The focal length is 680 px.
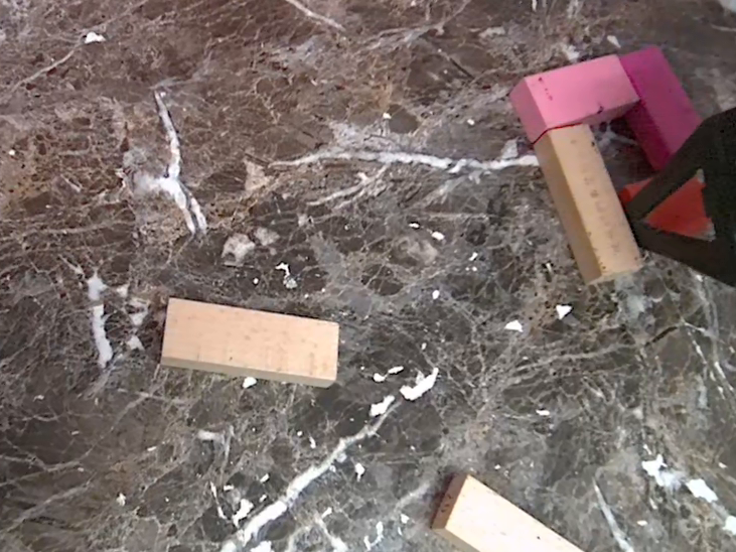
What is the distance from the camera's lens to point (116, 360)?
0.896 feet

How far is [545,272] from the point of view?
361 mm

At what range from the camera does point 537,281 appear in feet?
1.173

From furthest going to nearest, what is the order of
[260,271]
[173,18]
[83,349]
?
[173,18] → [260,271] → [83,349]

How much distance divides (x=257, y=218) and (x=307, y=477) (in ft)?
0.377

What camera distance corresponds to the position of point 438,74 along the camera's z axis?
38.4 centimetres

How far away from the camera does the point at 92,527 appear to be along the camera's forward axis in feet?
0.809

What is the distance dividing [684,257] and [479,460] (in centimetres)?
12.8

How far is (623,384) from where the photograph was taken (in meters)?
0.353

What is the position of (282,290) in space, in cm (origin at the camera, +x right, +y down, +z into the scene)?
(-4.1, 0.7, 31.0)

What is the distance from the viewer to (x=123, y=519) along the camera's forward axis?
9.91 inches

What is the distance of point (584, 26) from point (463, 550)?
287 millimetres

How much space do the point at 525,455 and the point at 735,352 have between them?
13.3cm

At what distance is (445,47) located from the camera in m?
0.391

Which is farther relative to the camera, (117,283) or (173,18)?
(173,18)

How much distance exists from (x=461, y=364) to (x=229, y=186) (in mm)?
134

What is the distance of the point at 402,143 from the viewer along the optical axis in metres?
0.360

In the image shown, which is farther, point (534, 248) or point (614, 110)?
point (614, 110)

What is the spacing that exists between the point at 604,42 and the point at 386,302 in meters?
0.209

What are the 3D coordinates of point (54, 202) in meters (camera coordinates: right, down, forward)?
(-0.141, -0.031, 0.288)

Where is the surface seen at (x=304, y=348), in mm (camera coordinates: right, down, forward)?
(-29, 29, 289)

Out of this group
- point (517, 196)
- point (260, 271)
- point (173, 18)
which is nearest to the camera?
point (260, 271)
